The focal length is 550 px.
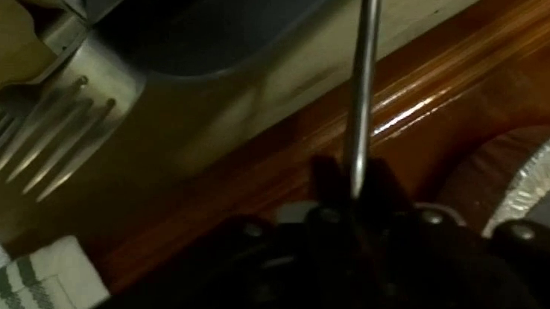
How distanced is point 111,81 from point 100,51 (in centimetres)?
1.1

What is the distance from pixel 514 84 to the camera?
0.882 ft

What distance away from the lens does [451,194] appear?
10.64 inches

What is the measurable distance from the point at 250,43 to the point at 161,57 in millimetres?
35

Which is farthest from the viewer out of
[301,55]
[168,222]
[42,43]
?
[301,55]

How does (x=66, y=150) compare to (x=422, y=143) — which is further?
(x=422, y=143)

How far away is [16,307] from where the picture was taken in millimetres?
253

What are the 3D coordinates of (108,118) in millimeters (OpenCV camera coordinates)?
(-58, -12, 186)

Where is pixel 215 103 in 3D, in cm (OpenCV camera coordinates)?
(-4.4, -3.7, 39.1)

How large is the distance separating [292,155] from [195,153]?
0.168 meters

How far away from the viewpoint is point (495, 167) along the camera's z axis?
246 mm

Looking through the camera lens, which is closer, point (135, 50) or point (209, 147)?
point (135, 50)

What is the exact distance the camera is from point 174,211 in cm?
26.0

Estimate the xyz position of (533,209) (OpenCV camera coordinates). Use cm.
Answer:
(10.2, 2.2, 22.3)

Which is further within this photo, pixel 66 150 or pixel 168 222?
pixel 168 222

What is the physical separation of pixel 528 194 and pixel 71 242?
0.653 ft

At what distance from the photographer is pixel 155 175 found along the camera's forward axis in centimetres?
41.1

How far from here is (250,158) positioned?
26.2 cm

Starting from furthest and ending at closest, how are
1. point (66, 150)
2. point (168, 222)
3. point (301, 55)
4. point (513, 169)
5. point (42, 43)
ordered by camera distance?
point (301, 55)
point (42, 43)
point (168, 222)
point (513, 169)
point (66, 150)

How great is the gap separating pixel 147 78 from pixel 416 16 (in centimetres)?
27.9

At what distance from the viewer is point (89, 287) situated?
10.11 inches

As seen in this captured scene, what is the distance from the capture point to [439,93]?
0.260 m

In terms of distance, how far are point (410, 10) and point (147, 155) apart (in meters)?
0.224
